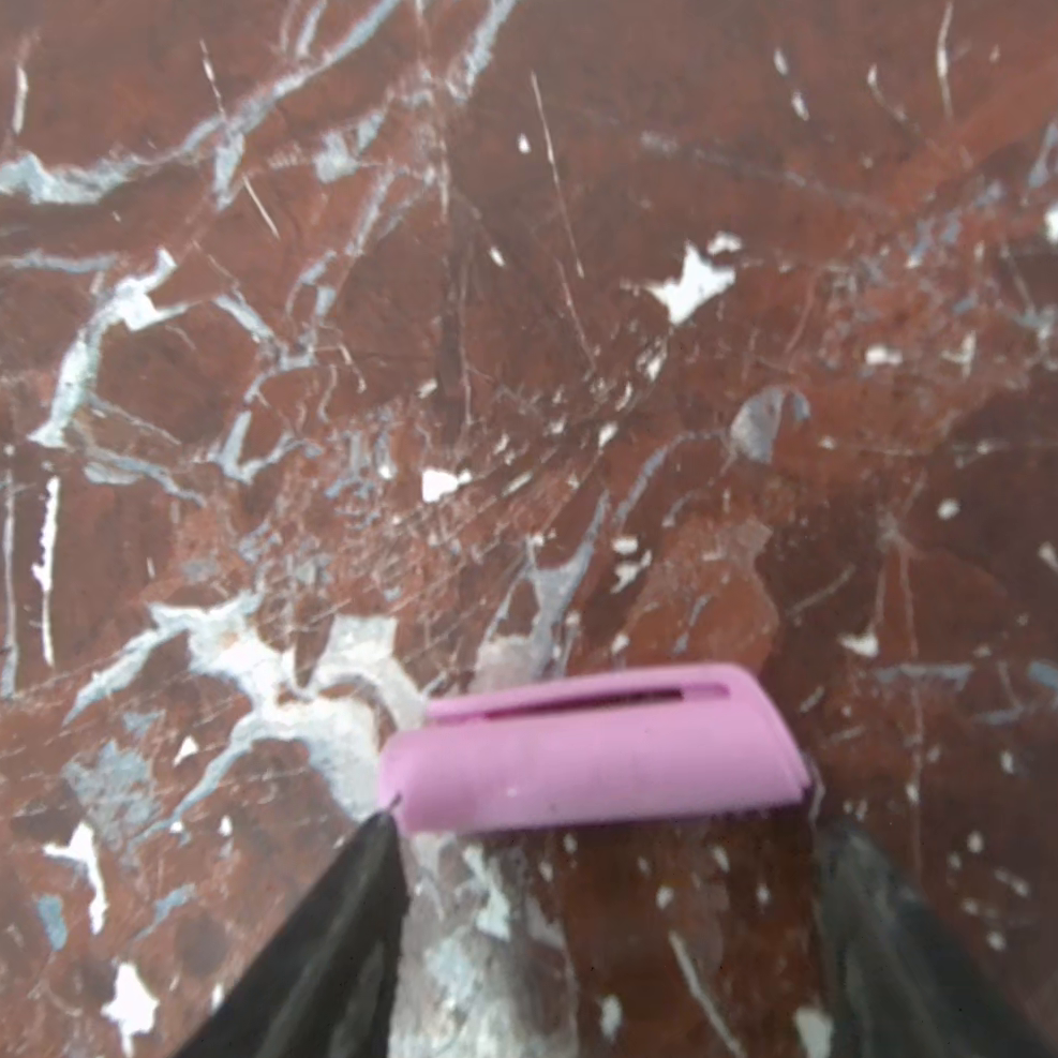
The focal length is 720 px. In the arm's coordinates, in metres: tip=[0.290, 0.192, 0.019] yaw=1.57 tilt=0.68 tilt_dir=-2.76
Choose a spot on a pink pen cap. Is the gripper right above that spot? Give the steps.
Pink pen cap: at (592, 748)
Spot straight below the gripper: (604, 832)
Gap right in the image ~ -0.001 m
Gap up in the image ~ 0.011 m
Image right, in the arm's axes = (cos(yaw), sin(yaw)) = (cos(1.57), sin(1.57)) = (0.001, 1.000)
Image up, in the arm's axes = (-sin(yaw), cos(yaw)) = (-1.000, 0.001)
Move = gap right * image right + gap up * image up = -0.001 * (0.001, 1.000) + 0.011 * (-1.000, 0.001) = (-0.011, -0.001) m
Target = tip + move = (0.290, 0.192) + (-0.011, -0.001) = (0.279, 0.191) m
Distance to move = sqrt((-0.011)**2 + (-0.001)**2) = 0.011 m
Lined up (within 0.02 m)? 0.011 < 0.02, so yes
